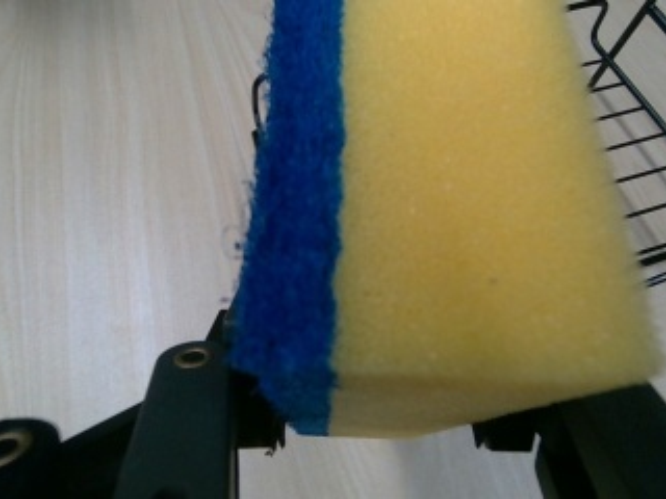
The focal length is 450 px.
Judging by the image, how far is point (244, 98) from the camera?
0.917 ft

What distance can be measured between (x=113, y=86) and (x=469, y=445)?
0.29 m

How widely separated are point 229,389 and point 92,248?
0.20 m

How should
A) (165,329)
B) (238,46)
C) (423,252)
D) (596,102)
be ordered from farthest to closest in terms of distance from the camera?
(238,46) → (596,102) → (165,329) → (423,252)

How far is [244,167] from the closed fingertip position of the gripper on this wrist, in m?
0.16

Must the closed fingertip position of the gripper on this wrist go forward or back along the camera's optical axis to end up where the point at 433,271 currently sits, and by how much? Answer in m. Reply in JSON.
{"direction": "back", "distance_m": 0.062}

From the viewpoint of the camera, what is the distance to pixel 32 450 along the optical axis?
0.06 metres

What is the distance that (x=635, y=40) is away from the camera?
299mm

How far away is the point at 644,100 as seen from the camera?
0.26m

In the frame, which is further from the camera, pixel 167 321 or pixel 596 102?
pixel 596 102

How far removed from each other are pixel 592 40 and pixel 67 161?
332 mm

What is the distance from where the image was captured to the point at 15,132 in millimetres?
268

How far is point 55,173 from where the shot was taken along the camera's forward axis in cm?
25.5

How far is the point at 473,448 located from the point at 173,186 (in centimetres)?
20.1

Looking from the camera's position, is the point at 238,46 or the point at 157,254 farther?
the point at 238,46

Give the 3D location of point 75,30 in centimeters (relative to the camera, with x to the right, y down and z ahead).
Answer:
(-17.8, -15.2, 30.7)

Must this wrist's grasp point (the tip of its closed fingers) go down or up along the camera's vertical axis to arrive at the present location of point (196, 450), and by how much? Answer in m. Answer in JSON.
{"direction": "down", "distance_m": 0.019}

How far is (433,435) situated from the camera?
197 millimetres

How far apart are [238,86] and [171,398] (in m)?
0.25

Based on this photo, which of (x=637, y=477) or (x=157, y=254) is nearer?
(x=637, y=477)

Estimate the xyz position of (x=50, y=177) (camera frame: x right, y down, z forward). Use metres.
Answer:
(-0.162, -0.041, 0.254)

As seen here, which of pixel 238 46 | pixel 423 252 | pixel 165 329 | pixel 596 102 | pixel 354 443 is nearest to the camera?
pixel 423 252

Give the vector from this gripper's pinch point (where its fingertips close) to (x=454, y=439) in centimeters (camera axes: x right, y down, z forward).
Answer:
(4.6, 7.6, 8.4)

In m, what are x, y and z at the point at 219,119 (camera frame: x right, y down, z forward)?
(-0.069, -0.079, 0.272)

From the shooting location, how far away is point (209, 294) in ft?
0.74

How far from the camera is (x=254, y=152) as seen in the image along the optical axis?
0.25 meters

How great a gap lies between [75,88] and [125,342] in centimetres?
17.6
